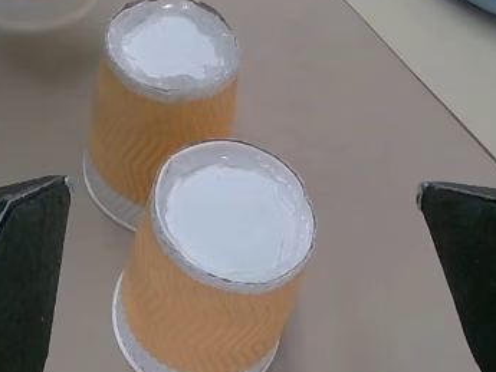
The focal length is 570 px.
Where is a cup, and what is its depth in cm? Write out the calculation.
Pixel: (206, 292)
Endpoints: (135, 241), (294, 300)
Size in the image = √((294 − 135)² + (300 − 241)²) = 170 px
True size ≈ 5.5 cm
Distance = focal length × true size ÷ size in the image = 570 × 5.5 ÷ 170 = 18.4 cm
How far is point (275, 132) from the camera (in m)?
0.308
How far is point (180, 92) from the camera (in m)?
0.204
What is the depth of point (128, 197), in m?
0.241
